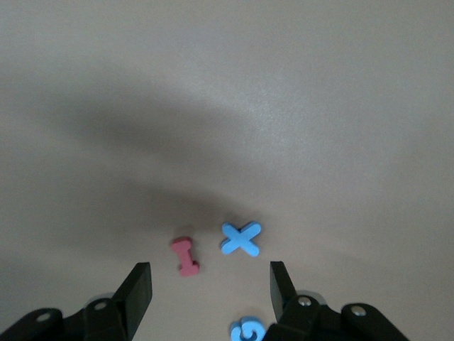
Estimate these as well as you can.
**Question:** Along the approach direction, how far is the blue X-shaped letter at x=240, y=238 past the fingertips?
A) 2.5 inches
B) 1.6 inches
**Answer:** A

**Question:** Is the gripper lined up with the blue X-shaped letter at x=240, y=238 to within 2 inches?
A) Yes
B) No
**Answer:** A

